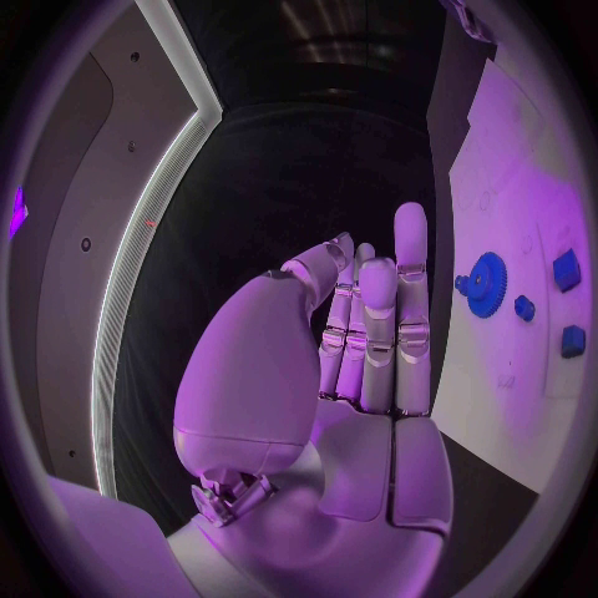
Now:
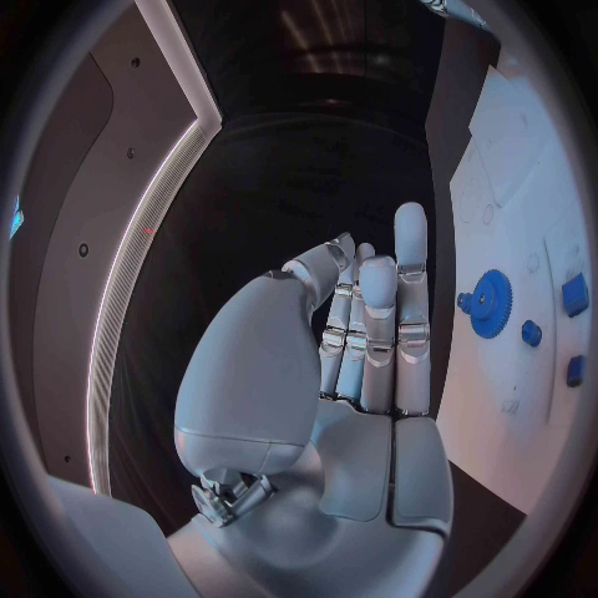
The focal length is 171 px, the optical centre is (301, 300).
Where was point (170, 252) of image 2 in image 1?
[172, 244]
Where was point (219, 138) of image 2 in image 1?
[220, 130]
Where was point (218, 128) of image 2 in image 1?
[219, 120]
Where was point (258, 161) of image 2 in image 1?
[259, 151]
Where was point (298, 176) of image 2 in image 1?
[299, 166]
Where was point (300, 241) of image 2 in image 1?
[303, 229]
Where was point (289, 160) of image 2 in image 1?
[291, 150]
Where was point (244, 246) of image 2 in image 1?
[247, 235]
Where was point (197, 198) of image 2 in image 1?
[199, 190]
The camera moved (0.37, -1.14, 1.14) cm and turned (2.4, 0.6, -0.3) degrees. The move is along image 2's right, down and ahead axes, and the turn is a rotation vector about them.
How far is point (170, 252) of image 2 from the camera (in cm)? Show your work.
Same point in image 1: (172, 244)
Lens distortion: too large to triangulate
Estimated depth: about 94.3 cm
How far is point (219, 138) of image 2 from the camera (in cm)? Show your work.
Same point in image 1: (220, 130)
Lens distortion: too large to triangulate
Estimated depth: about 126.2 cm
